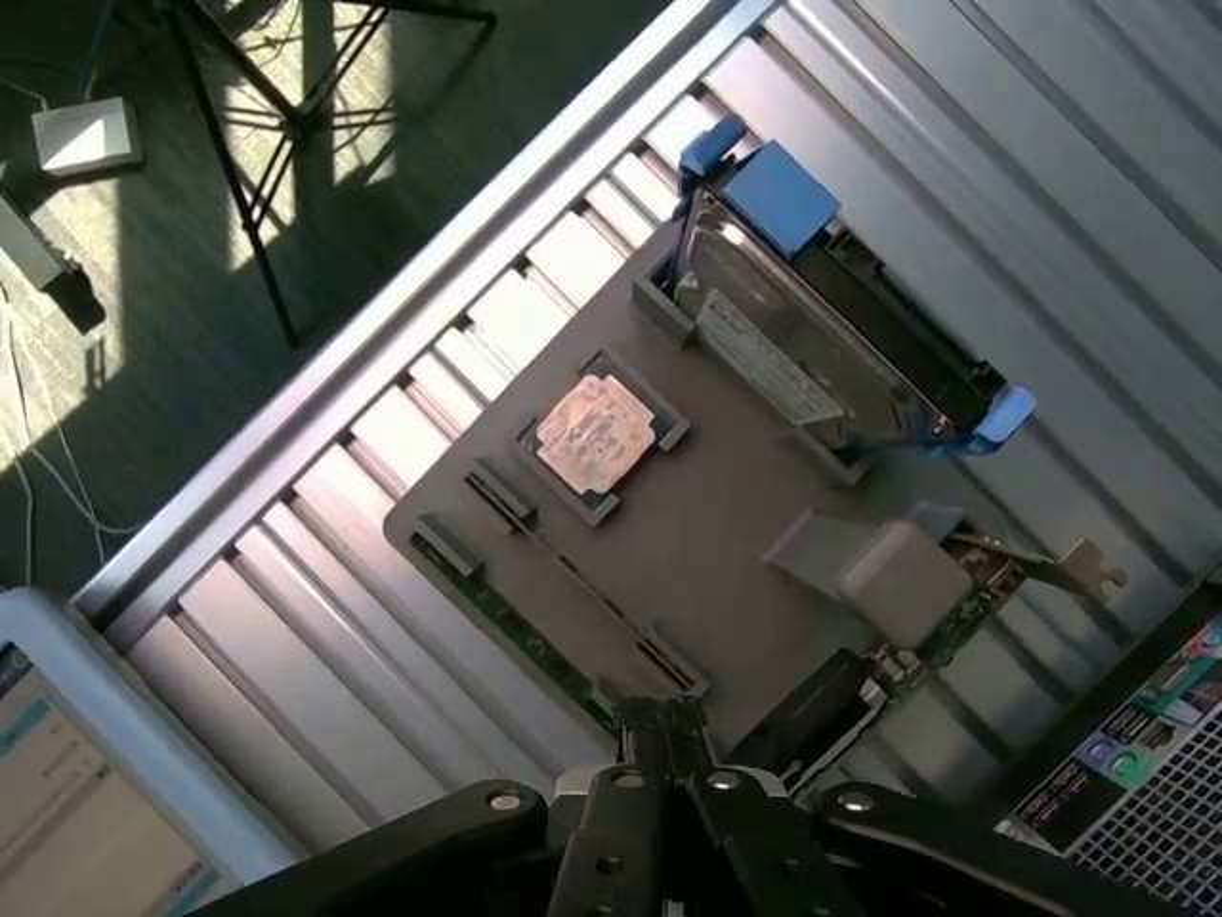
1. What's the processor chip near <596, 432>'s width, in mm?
About 50 millimetres, judging by the image.
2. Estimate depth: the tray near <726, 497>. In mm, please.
About 350 millimetres from the camera.
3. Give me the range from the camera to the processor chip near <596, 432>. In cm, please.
Roughly 33.9 centimetres from the viewpoint.
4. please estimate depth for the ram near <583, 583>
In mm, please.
That's 333 millimetres.
